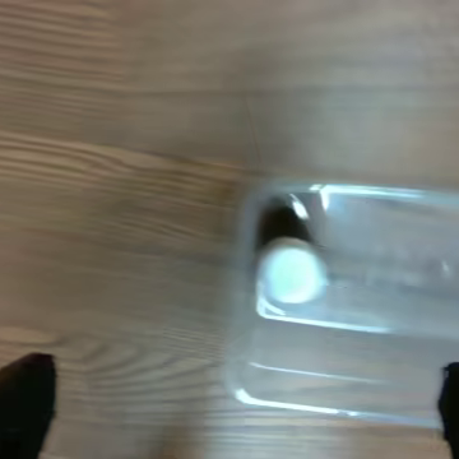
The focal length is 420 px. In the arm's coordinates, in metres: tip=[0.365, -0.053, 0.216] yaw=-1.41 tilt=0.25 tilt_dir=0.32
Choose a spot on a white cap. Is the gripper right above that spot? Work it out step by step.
White cap: at (291, 265)
Going straight down, the gripper lands at: (257, 214)
Gap right in the picture ~ 0.018 m
Gap up in the picture ~ -0.006 m
Picture right, in the arm's axes = (cos(yaw), sin(yaw)) = (cos(-1.41), sin(-1.41)) = (0.160, -0.987)
Picture up, in the arm's axes = (-sin(yaw), cos(yaw)) = (0.987, 0.160)
Move = gap right * picture right + gap up * picture up = 0.018 * (0.160, -0.987) + (-0.006) * (0.987, 0.160) = (-0.003, -0.019) m
Goal = tip + move = (0.365, -0.053) + (-0.003, -0.019) = (0.362, -0.072) m
Distance to move = sqrt((-0.003)**2 + (-0.019)**2) = 0.019 m
Lined up (within 0.02 m)? 0.019 < 0.02, so yes
